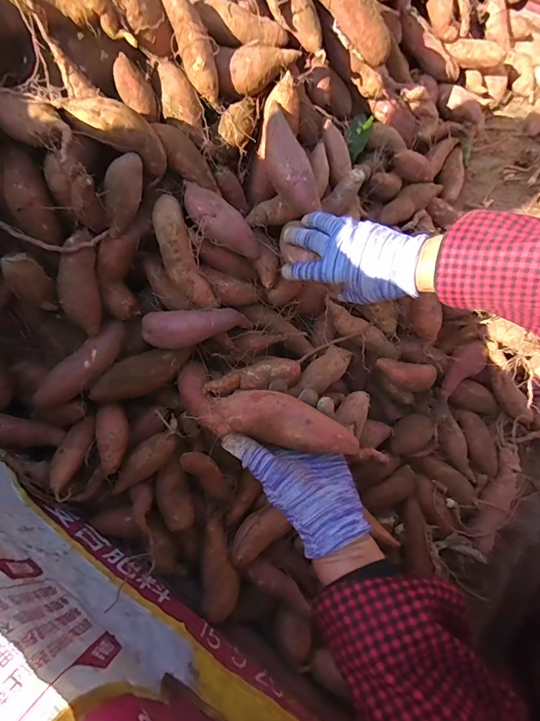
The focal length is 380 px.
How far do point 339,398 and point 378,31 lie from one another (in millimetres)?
465

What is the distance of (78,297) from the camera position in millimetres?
426

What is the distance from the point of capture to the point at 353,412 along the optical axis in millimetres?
479

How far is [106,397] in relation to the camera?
45.0 cm

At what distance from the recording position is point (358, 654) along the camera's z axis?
0.27 m

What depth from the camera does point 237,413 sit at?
0.33m

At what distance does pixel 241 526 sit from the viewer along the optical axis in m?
0.47

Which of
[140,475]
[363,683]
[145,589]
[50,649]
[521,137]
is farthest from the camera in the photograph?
[521,137]

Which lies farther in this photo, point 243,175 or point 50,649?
point 243,175

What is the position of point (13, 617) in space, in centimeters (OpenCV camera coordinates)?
(-16.0, 16.0, 23.8)

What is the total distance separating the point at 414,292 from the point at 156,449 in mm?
337

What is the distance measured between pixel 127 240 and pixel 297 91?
0.29 metres

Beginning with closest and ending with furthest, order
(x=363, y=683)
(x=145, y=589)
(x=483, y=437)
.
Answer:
1. (x=363, y=683)
2. (x=145, y=589)
3. (x=483, y=437)

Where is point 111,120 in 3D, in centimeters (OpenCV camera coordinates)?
(-15.6, -23.6, 37.5)

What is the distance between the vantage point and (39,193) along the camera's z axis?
39.7 cm

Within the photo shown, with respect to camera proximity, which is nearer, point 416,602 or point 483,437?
point 416,602

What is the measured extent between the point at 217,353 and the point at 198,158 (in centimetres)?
23.1

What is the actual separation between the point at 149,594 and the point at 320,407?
0.887 ft

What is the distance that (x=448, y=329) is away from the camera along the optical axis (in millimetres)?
579

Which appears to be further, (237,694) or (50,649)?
(237,694)

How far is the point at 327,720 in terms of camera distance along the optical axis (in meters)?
0.43

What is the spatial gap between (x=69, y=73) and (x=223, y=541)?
0.54 m

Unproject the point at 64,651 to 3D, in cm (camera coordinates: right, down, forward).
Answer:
(-13.7, 19.4, 25.5)
